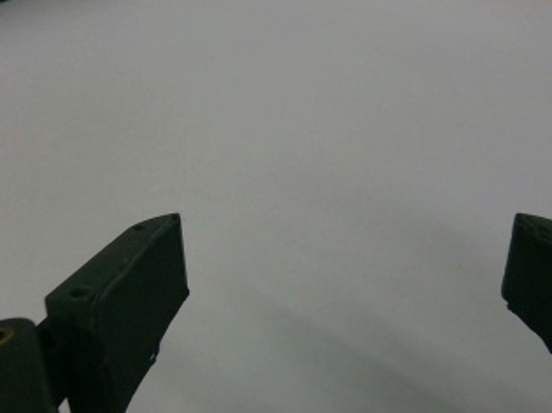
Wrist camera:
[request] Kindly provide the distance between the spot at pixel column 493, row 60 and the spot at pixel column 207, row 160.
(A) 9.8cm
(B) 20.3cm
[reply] (B)
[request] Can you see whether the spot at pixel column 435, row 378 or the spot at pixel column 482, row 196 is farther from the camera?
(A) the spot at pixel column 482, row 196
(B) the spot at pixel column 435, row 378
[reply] (A)
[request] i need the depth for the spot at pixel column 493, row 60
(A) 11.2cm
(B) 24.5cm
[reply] (B)
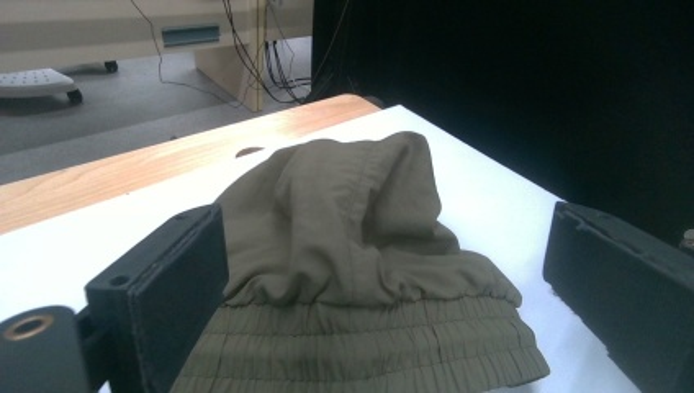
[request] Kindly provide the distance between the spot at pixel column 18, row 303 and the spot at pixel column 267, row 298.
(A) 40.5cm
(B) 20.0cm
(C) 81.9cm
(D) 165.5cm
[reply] (B)
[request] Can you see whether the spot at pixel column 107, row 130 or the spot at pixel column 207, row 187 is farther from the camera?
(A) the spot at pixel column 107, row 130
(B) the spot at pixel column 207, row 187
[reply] (A)
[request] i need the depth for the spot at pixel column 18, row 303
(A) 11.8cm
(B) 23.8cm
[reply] (B)
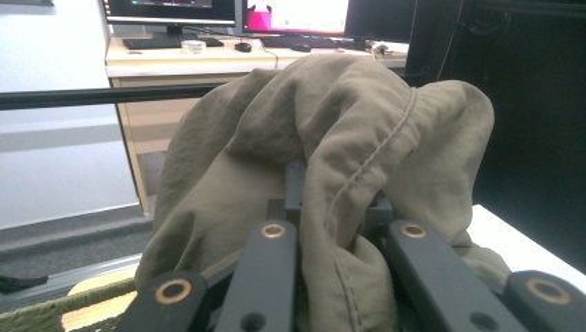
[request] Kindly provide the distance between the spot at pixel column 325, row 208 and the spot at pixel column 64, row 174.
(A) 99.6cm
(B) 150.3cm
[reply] (B)
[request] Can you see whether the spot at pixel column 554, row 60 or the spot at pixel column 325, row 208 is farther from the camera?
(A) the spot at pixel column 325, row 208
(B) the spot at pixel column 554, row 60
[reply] (B)
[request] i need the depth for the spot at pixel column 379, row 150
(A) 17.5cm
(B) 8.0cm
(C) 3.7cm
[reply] (B)
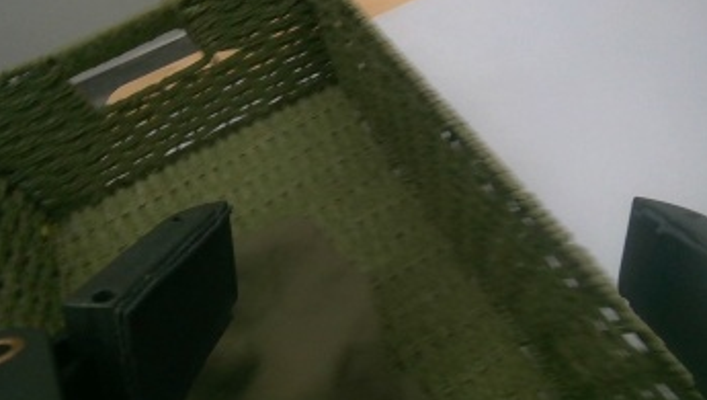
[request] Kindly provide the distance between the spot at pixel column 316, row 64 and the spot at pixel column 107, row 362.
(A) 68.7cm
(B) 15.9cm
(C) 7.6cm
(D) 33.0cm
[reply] (D)
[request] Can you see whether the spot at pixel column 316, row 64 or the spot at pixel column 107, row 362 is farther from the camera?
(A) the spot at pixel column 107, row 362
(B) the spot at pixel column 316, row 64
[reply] (B)
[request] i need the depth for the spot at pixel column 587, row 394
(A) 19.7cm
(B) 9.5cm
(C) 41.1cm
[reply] (A)
